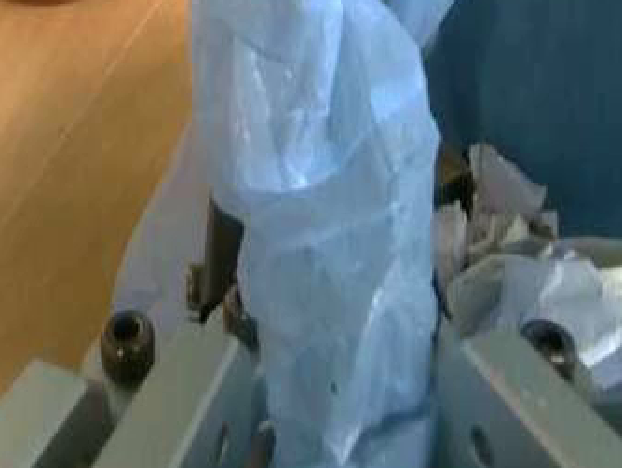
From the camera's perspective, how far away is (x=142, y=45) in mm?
448

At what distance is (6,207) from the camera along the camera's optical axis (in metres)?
0.397

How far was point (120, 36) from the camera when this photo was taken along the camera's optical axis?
445 mm

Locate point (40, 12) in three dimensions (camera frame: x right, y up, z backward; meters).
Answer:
(-0.209, 0.127, -0.436)

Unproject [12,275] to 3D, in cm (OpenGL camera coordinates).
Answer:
(-19.9, -2.1, -38.7)

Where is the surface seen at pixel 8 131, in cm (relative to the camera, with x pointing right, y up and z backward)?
(-21.7, 5.4, -40.9)

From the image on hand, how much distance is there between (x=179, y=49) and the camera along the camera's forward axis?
0.453m

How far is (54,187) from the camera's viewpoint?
1.337 ft

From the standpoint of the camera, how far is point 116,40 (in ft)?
1.457

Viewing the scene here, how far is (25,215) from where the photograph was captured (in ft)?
1.307

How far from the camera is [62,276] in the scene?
0.395 metres

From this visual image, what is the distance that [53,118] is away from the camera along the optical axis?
0.419 meters
